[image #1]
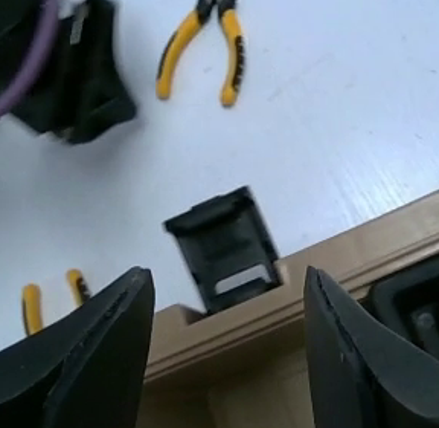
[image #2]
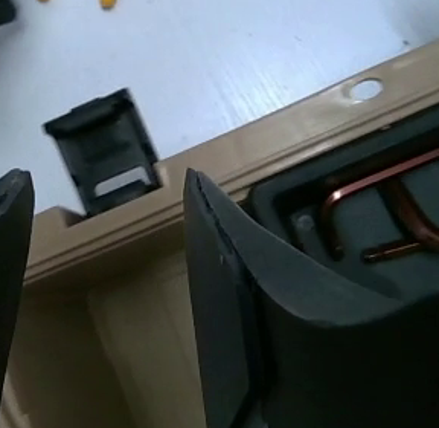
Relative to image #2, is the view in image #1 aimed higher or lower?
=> Higher
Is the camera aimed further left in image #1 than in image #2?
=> Yes
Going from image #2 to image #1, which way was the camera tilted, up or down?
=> Up
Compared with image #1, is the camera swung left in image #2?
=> No
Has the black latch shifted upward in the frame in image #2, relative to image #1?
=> Yes
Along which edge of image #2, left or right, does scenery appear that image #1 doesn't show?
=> Right
